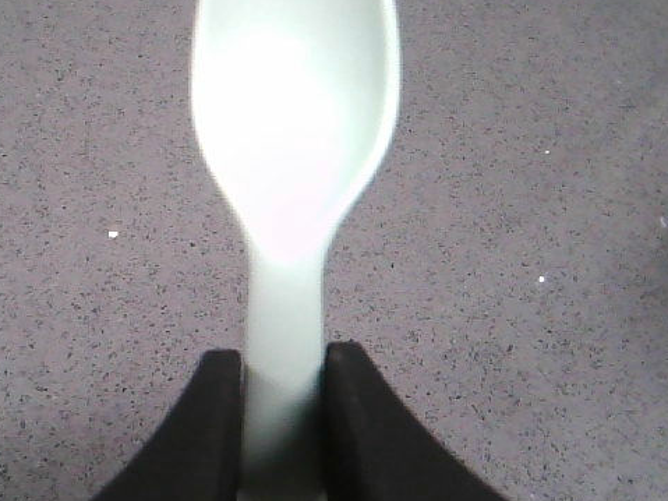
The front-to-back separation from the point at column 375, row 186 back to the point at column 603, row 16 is 19.3 centimeters.
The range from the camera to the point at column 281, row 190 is 14.1 centimeters.
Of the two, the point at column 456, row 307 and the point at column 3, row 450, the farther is the point at column 456, row 307.
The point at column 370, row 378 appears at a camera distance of 10.7 centimeters.
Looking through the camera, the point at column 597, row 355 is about 48.3 centimeters away.
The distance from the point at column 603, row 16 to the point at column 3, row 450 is 64.7 centimeters.
